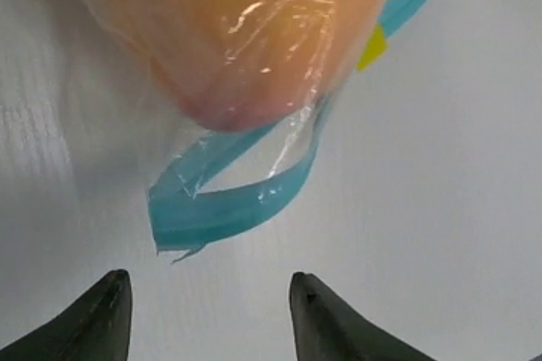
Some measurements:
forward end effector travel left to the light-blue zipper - 0.8 in
